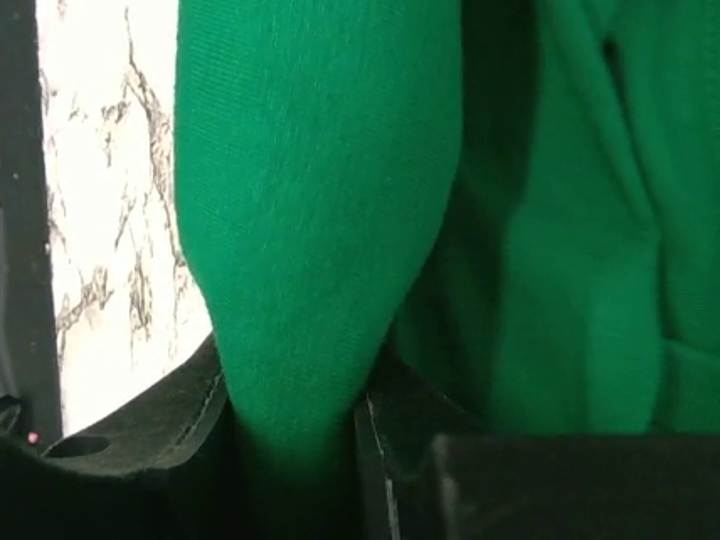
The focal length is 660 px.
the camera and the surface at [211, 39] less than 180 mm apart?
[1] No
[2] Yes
2
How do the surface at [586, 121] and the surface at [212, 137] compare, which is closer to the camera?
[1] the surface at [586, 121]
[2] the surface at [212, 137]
2
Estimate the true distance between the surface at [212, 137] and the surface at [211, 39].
13 mm
